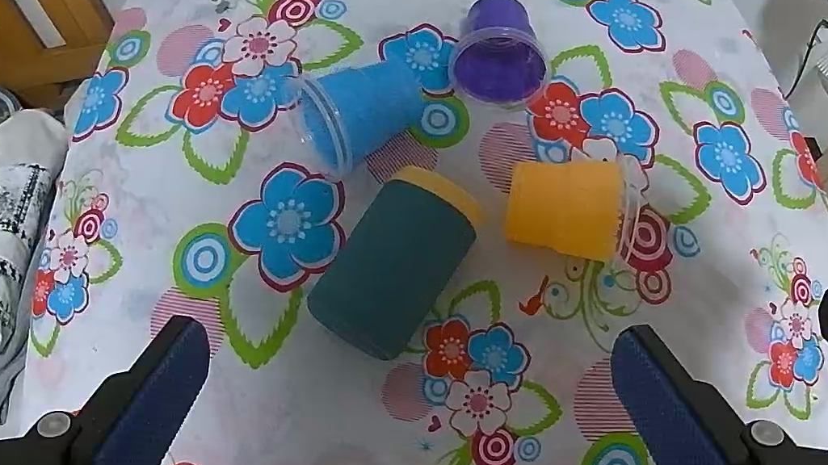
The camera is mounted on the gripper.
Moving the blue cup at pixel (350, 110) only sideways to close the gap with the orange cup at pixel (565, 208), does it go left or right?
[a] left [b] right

b

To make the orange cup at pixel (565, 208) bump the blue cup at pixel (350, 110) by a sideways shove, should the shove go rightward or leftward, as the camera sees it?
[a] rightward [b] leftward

b

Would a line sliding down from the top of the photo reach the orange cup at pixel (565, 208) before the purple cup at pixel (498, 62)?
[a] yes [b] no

b

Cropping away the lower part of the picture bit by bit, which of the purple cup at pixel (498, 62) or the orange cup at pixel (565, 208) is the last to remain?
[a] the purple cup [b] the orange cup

a

